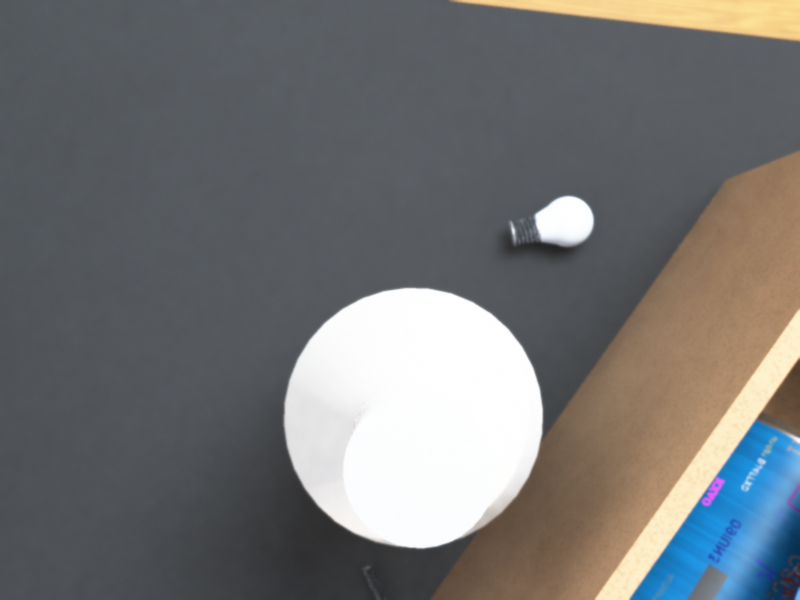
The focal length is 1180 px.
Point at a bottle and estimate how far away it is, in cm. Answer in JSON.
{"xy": [415, 435], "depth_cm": 23.3}
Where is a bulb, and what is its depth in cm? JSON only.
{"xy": [555, 224], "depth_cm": 51.5}
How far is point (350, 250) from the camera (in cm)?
53.4
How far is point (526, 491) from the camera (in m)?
0.491
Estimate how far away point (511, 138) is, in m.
0.534
